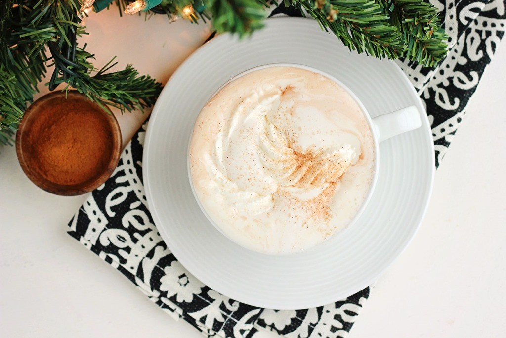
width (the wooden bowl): 6 cm
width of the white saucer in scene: 16 cm
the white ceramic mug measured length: 12 cm
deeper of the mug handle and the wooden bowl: the wooden bowl
